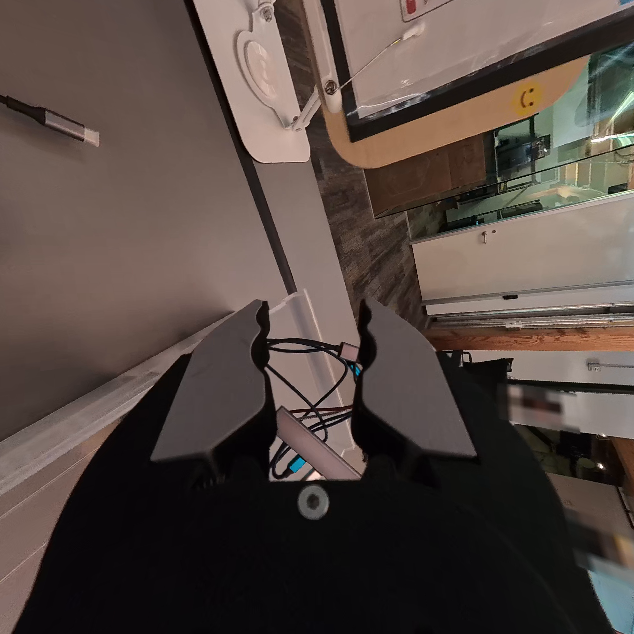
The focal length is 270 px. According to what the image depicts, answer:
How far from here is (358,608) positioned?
39 mm

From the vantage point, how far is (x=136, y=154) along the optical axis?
0.780 feet

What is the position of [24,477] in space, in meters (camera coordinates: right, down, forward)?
(-0.117, 0.064, 0.107)

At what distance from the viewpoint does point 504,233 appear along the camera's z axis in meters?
3.265

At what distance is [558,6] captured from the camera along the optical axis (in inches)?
8.63

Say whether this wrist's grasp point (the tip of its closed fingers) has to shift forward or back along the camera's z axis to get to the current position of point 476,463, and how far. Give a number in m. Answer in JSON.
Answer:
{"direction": "back", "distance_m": 0.085}

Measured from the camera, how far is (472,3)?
228mm

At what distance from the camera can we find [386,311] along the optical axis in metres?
0.116

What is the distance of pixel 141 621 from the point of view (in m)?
0.038

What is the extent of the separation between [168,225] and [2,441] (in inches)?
7.75

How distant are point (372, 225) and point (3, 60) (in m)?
2.696

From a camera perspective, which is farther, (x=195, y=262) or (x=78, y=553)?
(x=195, y=262)

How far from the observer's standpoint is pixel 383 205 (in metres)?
2.562

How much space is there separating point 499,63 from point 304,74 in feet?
6.929

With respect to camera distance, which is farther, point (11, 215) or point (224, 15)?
point (224, 15)

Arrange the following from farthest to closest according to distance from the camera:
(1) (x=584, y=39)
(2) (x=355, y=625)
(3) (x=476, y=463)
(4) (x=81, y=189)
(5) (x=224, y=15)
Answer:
(5) (x=224, y=15) → (1) (x=584, y=39) → (4) (x=81, y=189) → (3) (x=476, y=463) → (2) (x=355, y=625)

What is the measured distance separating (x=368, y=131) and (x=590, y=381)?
5.613m

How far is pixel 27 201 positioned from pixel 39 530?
8.66 inches

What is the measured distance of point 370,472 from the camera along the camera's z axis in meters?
0.058

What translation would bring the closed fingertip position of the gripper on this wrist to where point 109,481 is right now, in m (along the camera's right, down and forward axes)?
(-0.043, 0.042, -0.088)

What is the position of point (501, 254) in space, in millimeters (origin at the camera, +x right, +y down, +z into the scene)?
(2342, -792, 3384)

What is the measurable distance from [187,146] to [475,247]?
395.1 centimetres

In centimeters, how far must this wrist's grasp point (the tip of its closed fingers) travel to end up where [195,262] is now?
19.1

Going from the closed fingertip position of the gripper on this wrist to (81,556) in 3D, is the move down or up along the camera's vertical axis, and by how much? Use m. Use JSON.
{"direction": "down", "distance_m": 0.049}

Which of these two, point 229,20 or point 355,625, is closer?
point 355,625

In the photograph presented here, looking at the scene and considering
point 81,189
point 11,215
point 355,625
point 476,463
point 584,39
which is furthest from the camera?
point 584,39

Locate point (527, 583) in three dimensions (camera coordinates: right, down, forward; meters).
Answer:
(0.032, 0.041, 0.041)
